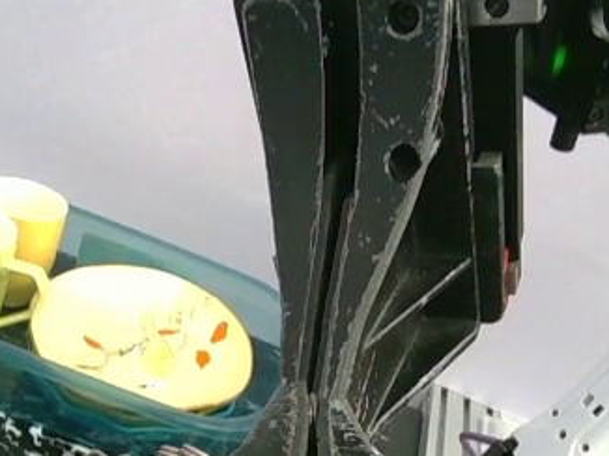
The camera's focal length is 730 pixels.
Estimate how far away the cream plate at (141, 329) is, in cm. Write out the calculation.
Physical size ~ 19.5 cm
Edges: (43, 293), (251, 369)
Size in pixels = sqrt((251 - 43)**2 + (369 - 293)**2) = 221 px
Distance from the camera = focal length * physical size / size in pixels = 730 * 19.5 / 221 = 64.4 cm
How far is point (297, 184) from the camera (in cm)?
18.1
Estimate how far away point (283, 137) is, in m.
0.18
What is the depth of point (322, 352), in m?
0.17
